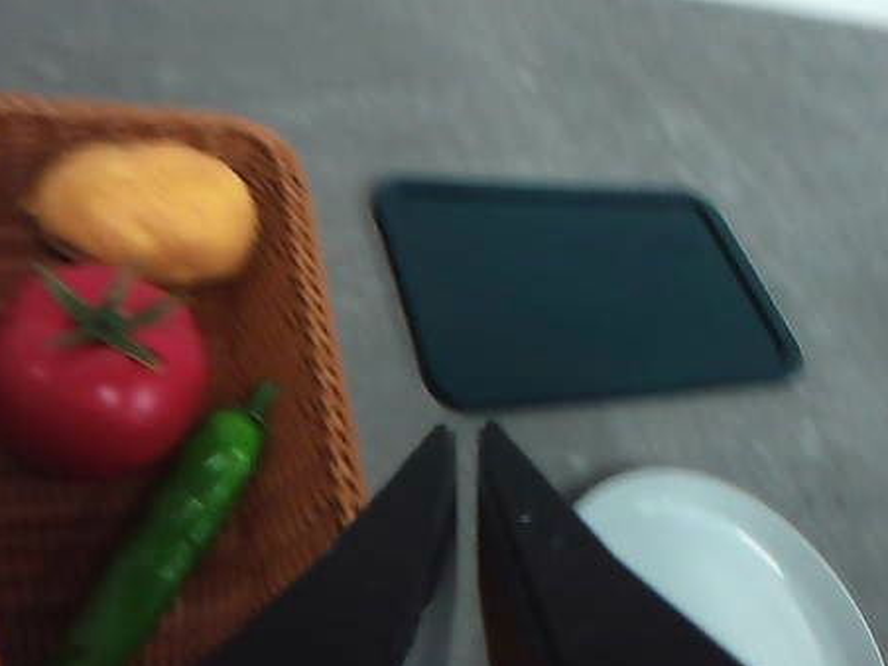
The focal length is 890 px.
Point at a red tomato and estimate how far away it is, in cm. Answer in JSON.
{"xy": [83, 410], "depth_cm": 31.8}
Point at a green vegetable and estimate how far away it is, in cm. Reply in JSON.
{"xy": [188, 509], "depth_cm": 33.8}
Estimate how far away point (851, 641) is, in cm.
44.5
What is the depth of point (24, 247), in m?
0.417
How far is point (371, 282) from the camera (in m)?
0.497
